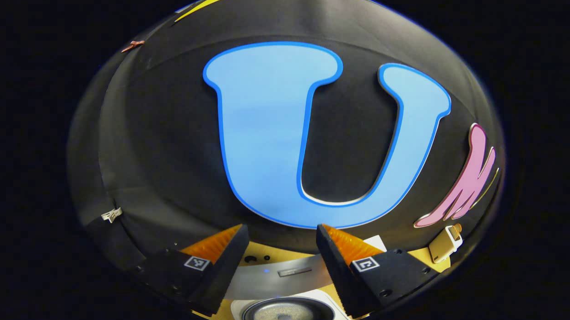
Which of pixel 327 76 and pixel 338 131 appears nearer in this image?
pixel 327 76

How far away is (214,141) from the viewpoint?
7.72 inches

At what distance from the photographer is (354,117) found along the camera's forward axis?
6.03 inches

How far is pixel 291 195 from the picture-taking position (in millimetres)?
213

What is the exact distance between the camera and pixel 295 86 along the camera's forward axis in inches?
5.87

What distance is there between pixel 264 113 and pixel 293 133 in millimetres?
45

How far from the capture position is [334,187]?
0.201 metres

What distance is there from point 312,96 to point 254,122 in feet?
0.255

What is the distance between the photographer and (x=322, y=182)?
0.201 metres

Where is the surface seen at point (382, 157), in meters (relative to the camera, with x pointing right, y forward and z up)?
(0.130, 0.166, 0.005)

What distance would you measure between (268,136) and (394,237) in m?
0.406

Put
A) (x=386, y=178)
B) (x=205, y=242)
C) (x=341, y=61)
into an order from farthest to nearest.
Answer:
1. (x=386, y=178)
2. (x=341, y=61)
3. (x=205, y=242)

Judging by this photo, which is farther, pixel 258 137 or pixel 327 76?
pixel 258 137

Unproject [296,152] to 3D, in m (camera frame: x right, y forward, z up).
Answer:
(0.014, 0.184, 0.012)

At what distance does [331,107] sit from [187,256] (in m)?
0.209

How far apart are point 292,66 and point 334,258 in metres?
0.216

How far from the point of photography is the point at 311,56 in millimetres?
128

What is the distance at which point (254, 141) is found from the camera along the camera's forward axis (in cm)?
18.4

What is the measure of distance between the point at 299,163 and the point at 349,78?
13.6 centimetres

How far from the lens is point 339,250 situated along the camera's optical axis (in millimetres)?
90

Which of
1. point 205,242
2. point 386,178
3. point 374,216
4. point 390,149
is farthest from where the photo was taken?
point 374,216

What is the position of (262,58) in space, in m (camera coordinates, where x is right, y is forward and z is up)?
(-0.027, 0.133, 0.137)
